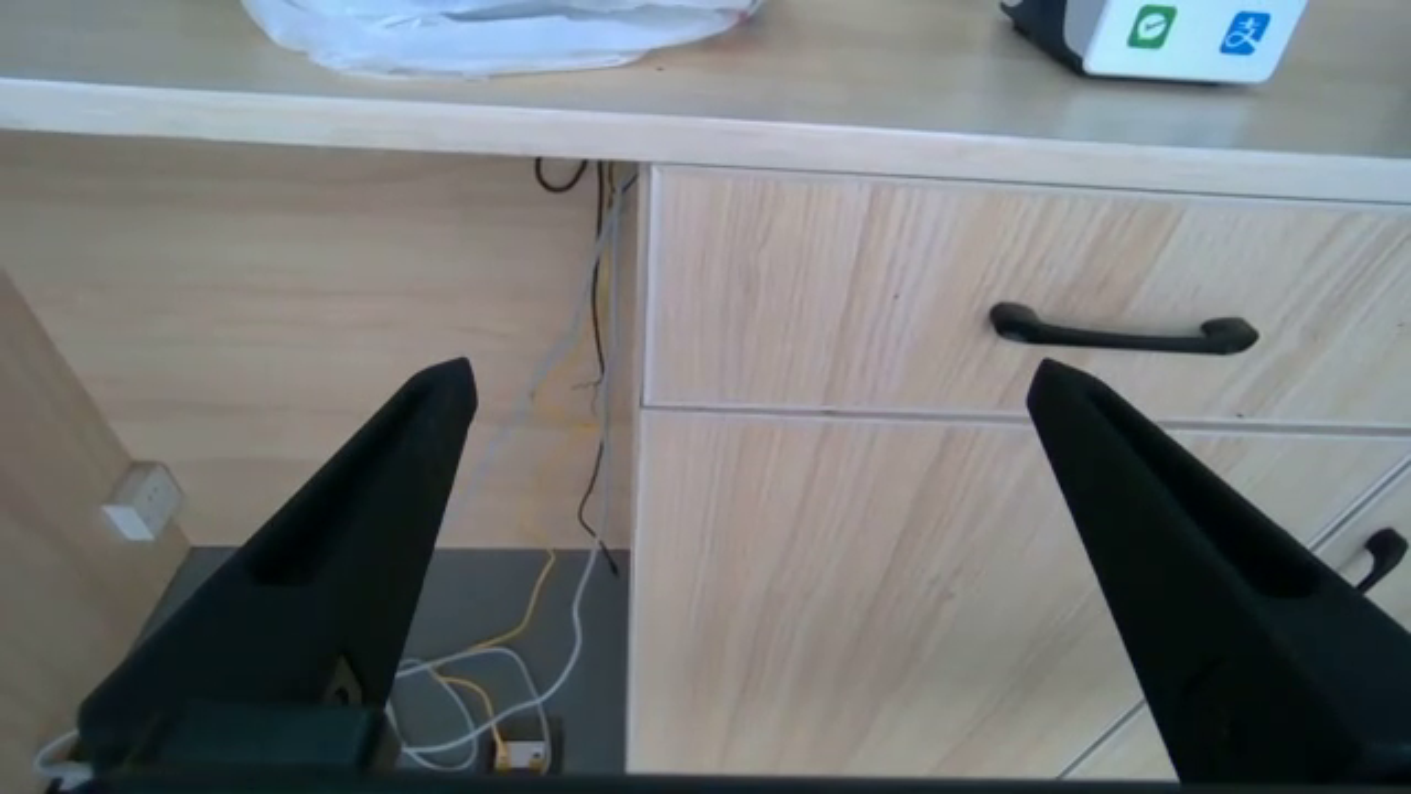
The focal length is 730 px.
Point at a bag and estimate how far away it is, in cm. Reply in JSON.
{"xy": [380, 36], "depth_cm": 28.0}
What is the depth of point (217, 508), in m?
1.167
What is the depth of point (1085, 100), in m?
0.313
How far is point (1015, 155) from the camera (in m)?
0.276
